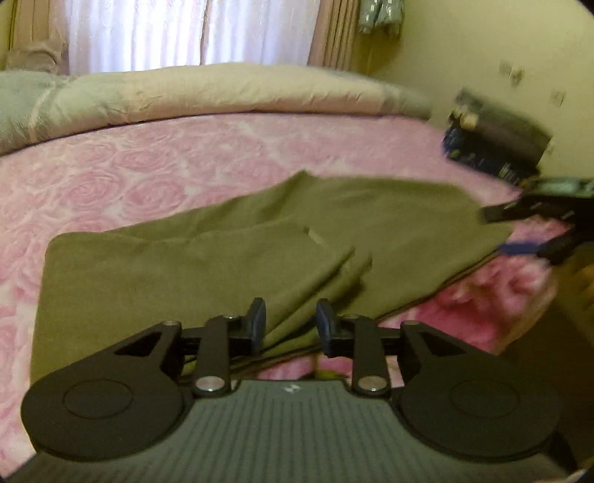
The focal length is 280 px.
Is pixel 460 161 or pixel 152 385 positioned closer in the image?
pixel 152 385

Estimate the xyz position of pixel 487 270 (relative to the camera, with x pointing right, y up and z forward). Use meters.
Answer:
(0.243, -0.041, 0.279)

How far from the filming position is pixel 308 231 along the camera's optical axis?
0.906ft

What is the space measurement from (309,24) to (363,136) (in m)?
1.631

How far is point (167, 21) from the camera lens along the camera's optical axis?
4.072 ft

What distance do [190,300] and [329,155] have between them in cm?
40.6

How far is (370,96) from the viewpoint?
0.869 metres

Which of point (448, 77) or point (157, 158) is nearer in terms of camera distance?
point (157, 158)

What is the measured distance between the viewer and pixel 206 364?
0.223 feet

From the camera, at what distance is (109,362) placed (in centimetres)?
5.9

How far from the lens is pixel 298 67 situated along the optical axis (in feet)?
3.690

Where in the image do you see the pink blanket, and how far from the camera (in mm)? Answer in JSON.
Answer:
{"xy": [130, 167], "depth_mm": 386}

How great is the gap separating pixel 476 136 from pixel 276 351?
0.741 metres

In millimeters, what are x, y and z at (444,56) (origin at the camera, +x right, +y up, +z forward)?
(1113, 1315, 1460)

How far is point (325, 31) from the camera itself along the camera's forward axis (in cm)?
167.1

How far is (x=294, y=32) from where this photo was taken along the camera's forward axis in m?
1.637

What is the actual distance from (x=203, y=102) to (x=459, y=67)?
1.800 metres

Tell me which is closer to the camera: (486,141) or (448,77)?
(486,141)
